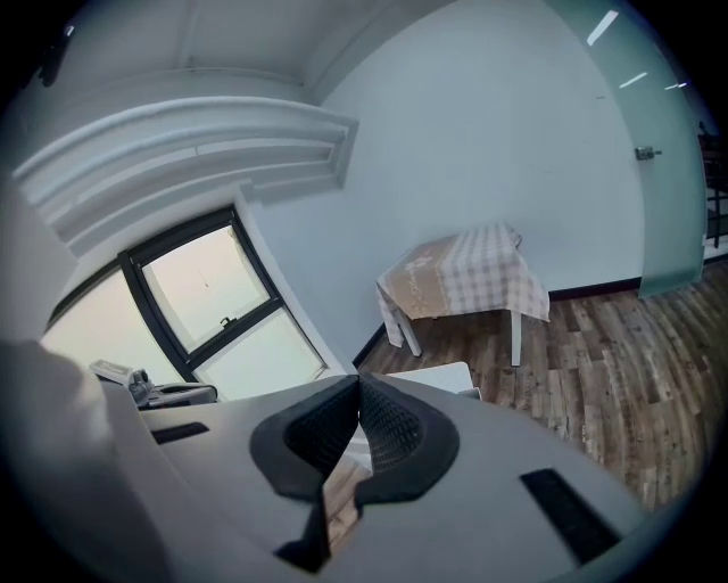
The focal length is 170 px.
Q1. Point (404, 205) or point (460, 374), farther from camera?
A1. Point (404, 205).

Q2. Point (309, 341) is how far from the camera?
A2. Roughly 5.0 feet.

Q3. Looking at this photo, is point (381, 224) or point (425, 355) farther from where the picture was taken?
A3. Farther: point (381, 224)

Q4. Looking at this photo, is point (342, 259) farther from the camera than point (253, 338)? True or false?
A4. True.

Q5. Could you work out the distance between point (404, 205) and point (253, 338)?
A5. It comes to 5.6 feet.

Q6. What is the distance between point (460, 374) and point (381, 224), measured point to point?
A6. roughly 4.8 feet

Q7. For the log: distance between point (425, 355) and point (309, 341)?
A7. About 3.4 feet, straight-line.

